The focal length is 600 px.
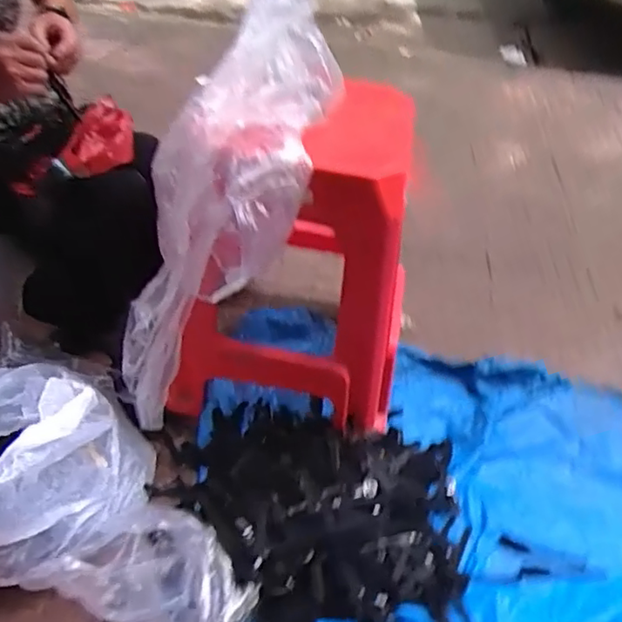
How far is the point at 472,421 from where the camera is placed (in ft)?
3.661

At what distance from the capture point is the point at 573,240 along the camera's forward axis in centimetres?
184.9

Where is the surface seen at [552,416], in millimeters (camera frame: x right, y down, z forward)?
(462, 203, 1141)

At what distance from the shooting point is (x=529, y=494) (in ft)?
3.366

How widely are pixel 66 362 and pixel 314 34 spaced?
67.5 cm

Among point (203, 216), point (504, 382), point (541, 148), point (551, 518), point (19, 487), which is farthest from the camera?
point (541, 148)

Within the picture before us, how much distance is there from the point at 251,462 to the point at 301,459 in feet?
0.285

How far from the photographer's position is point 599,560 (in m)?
0.984

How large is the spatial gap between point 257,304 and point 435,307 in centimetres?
38.8

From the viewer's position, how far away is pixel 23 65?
0.780m

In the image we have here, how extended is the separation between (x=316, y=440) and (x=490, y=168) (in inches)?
48.43

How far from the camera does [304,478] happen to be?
898 millimetres

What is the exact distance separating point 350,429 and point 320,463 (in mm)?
113

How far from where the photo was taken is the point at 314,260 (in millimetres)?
1344

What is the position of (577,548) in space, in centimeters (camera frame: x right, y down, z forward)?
(43.9, 39.1, 96.7)

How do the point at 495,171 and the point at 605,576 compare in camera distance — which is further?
the point at 495,171

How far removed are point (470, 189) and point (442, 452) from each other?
964 millimetres

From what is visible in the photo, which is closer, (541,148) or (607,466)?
(607,466)

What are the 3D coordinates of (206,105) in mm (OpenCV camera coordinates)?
(-128, -249, 759)

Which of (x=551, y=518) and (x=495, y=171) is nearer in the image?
(x=551, y=518)

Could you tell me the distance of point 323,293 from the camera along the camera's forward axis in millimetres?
1402

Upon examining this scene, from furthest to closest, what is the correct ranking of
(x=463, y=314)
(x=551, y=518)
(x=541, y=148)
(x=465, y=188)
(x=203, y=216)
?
(x=541, y=148) → (x=465, y=188) → (x=463, y=314) → (x=551, y=518) → (x=203, y=216)

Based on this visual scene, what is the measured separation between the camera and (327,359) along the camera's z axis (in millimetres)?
967
